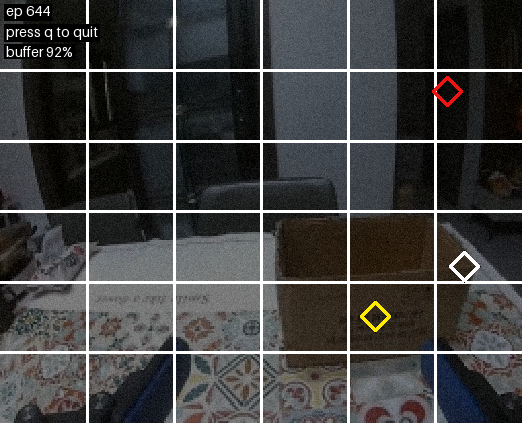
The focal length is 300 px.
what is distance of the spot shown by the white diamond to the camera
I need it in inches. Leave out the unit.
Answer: 11.5
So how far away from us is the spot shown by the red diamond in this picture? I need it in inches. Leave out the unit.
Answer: 99.5
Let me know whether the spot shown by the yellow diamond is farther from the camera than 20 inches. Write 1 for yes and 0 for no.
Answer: 0
